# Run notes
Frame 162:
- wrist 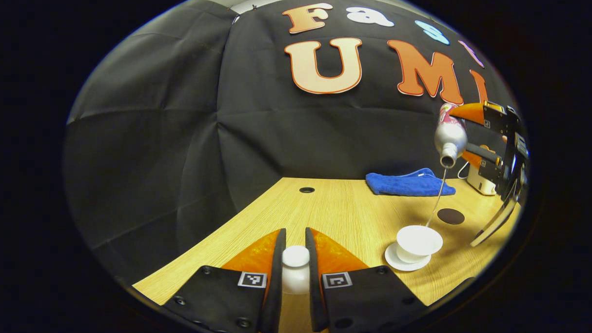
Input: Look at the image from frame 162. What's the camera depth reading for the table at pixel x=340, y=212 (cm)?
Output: The depth is 39.7 cm.
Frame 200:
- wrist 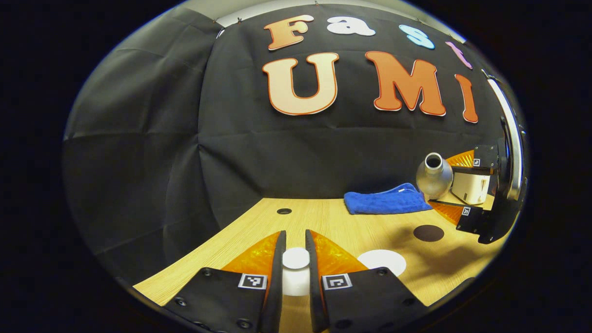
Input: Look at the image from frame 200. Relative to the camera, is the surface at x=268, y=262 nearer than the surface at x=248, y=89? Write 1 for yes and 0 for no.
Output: 1
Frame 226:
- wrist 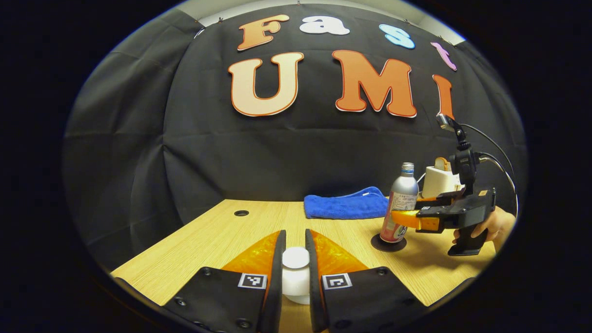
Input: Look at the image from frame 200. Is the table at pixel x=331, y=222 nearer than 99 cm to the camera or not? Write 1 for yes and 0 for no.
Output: 1
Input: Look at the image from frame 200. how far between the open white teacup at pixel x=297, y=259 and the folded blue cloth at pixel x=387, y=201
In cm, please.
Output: 51.7 cm
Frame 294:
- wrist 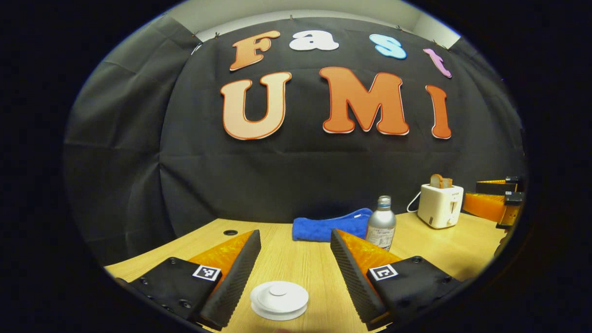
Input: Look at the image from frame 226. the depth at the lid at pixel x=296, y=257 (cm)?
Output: About 9.6 cm.
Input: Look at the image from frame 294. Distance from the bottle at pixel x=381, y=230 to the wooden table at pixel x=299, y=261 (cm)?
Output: Looks like 23.0 cm.
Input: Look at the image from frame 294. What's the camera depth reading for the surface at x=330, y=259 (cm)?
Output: That's 33.6 cm.
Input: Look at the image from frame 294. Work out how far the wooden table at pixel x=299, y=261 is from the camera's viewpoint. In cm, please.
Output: Close to 33.7 cm.
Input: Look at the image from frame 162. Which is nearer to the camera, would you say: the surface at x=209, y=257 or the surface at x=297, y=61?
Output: The surface at x=209, y=257 is in front.
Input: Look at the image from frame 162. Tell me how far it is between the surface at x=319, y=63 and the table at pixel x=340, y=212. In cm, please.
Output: Roughly 63.8 cm in a straight line.
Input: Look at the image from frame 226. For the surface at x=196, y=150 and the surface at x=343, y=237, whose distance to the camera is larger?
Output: The surface at x=196, y=150 sits farther back.
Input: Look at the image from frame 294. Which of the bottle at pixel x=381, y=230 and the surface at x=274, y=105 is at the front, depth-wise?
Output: The bottle at pixel x=381, y=230, it seems.
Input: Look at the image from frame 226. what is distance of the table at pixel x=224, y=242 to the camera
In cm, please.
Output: About 33.3 cm from the camera.
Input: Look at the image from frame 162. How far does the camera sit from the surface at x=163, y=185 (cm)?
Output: The surface at x=163, y=185 sits about 35.6 cm away.
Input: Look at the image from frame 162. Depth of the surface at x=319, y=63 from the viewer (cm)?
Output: Maybe 50.7 cm.
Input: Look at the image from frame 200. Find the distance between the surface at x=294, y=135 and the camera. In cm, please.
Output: I'd estimate 61.5 cm.
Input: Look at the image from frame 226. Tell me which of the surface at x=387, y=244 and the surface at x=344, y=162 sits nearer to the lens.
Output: The surface at x=387, y=244 is closer.
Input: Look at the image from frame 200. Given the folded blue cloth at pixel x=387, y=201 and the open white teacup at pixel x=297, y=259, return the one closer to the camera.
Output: The open white teacup sits closer.
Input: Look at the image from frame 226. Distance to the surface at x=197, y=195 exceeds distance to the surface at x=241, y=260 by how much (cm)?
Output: 53.2 cm.
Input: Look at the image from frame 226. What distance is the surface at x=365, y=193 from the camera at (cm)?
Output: Roughly 60.8 cm.
